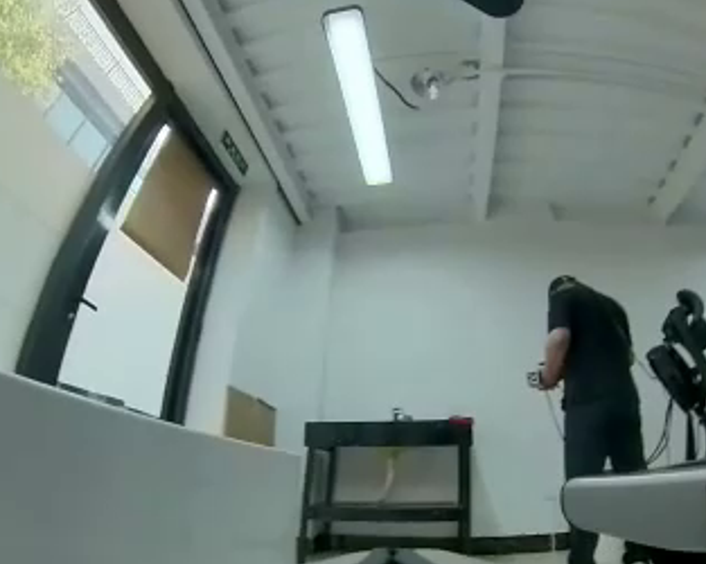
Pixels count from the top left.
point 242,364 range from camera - 2.02 metres.
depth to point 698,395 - 0.78 metres.
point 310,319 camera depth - 2.61 metres.
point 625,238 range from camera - 2.61 metres.
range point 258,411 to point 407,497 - 1.13 metres.
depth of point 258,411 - 2.02 metres.
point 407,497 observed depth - 1.87 metres.
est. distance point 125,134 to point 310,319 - 1.70 metres.
